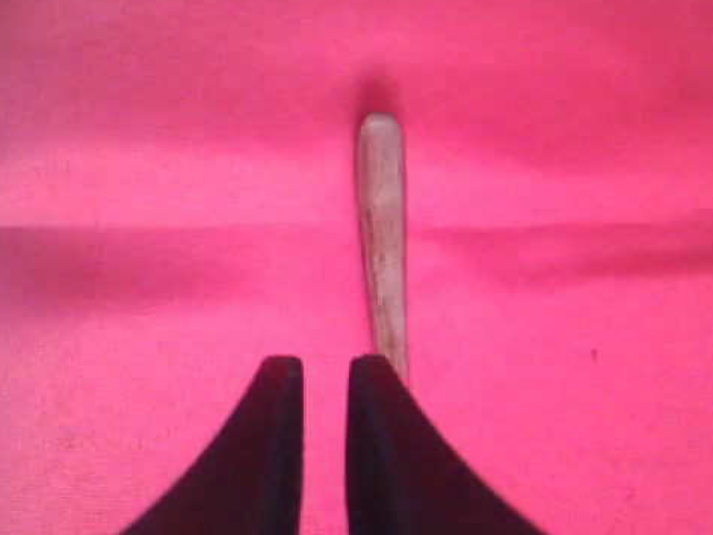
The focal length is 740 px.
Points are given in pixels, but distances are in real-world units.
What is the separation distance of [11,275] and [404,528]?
16.9 cm

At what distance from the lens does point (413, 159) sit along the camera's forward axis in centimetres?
22.0

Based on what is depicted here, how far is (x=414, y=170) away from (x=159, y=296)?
8.3cm

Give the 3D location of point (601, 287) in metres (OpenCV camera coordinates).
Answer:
(0.072, 0.006, 0.226)

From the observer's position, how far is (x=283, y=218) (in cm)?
21.5

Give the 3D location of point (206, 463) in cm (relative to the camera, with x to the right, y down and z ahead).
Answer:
(-1.7, 2.2, 8.6)

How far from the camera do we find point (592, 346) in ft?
0.739

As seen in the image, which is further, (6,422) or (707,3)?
(707,3)

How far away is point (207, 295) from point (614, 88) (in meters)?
0.137

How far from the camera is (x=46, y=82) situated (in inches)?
8.19

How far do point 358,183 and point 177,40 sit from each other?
0.068 m

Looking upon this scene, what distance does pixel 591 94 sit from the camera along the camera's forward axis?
0.226 m

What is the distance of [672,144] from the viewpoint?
0.229 m

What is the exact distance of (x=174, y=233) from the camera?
0.696ft

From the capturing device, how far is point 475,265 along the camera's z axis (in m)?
0.222

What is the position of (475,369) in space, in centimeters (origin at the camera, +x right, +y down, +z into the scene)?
(3.4, 2.9, 22.1)

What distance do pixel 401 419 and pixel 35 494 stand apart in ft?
0.498

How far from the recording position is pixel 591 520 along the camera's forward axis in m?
0.225

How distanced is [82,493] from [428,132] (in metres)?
0.141
